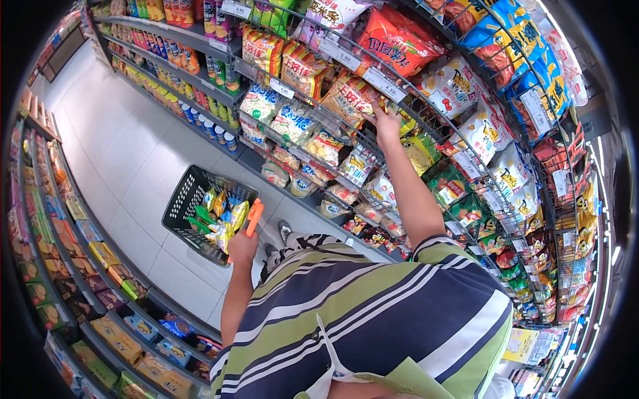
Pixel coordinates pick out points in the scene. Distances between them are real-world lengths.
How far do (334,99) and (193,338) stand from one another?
1580mm

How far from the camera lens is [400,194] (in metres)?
0.461

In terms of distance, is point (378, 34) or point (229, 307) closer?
point (378, 34)

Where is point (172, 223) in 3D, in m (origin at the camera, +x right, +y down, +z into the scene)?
(-0.803, 0.122, 0.909)

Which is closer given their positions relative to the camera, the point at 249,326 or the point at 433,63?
the point at 249,326

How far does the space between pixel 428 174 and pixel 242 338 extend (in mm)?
829

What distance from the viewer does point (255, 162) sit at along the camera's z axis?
1328 millimetres

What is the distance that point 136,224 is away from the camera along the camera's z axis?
121.6 cm

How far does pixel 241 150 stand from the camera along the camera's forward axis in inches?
52.39

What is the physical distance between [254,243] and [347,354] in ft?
1.665

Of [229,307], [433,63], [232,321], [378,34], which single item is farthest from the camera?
[433,63]

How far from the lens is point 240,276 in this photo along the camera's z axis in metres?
0.502

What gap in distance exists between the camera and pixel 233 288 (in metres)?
0.448

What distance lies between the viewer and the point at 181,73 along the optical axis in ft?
2.613

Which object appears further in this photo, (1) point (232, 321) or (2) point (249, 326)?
(1) point (232, 321)

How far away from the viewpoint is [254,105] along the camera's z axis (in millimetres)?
785

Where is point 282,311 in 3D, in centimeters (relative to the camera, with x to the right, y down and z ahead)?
(-6.1, 18.6, 30.5)

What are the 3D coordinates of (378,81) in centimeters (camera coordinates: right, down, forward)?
(13.2, -26.4, 38.4)

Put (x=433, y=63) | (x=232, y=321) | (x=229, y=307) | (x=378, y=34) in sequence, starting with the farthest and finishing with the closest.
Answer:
(x=433, y=63)
(x=229, y=307)
(x=232, y=321)
(x=378, y=34)

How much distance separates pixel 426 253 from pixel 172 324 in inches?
56.37

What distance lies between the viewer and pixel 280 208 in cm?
158.9

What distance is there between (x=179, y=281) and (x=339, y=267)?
4.670 ft

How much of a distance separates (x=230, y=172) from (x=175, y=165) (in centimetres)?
49.5
